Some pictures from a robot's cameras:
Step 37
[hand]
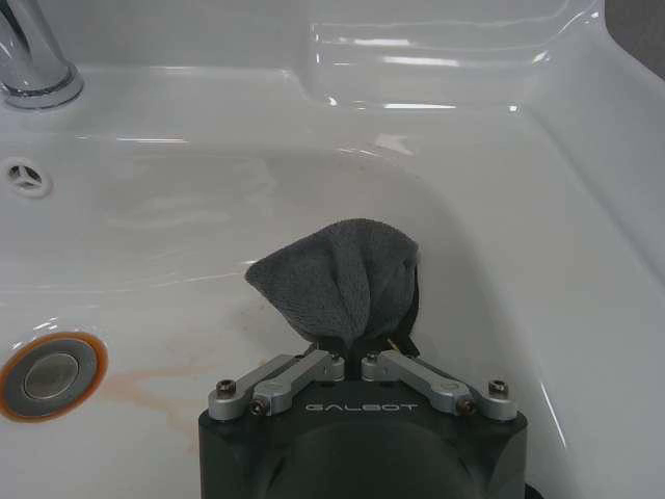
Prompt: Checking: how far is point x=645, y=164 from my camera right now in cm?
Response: 21.2

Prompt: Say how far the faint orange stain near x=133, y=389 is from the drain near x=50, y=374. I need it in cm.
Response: 6.1

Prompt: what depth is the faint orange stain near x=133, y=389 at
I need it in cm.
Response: 26.5

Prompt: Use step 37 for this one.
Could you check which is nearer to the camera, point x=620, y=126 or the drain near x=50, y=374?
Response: point x=620, y=126

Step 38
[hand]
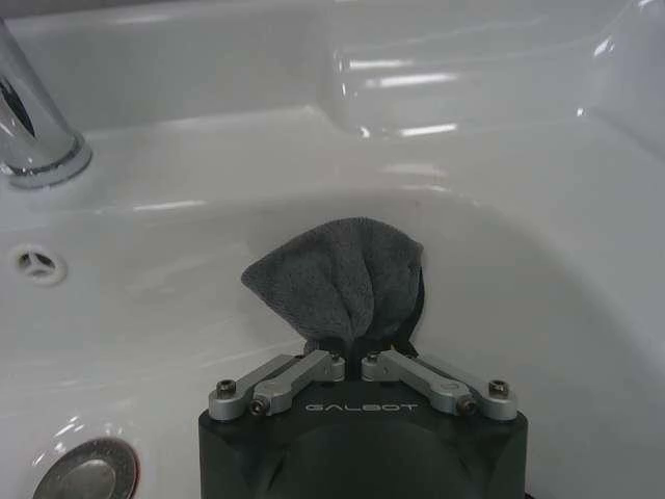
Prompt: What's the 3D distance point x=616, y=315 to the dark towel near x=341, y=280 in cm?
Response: 10.6

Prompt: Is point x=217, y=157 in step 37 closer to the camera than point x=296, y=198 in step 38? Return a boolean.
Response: false

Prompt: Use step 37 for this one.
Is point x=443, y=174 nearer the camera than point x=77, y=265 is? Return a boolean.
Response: true

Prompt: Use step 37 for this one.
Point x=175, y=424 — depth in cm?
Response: 25.3

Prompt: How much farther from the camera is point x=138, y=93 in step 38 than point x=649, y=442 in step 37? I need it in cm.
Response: 11.3

